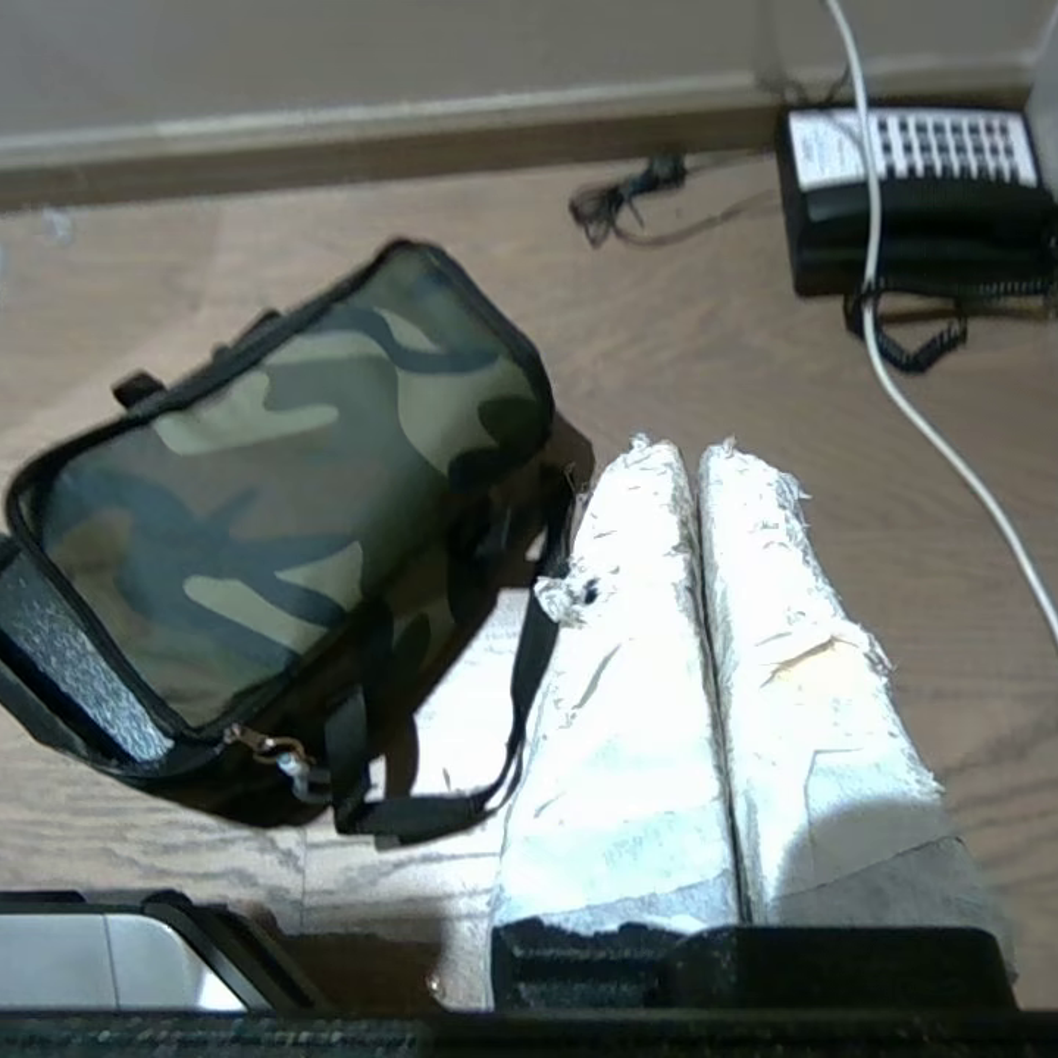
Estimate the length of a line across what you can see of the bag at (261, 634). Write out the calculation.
Real size ≈ 35.3 cm
Edge pixels: (103, 771), (548, 388)
Apparent size = √((548 - 103)² + (771 - 388)²) = 587 px
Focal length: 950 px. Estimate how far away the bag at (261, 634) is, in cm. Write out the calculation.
Distance = focal length · real size / apparent size = 950 · 35.3 / 587 = 57.1 cm
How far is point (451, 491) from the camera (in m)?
0.603
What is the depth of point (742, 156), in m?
0.847
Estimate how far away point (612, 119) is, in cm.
81.2
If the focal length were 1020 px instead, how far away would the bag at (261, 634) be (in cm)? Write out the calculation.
Distance = focal length · real size / apparent size = 1020 · 35.3 / 587 = 61.3 cm
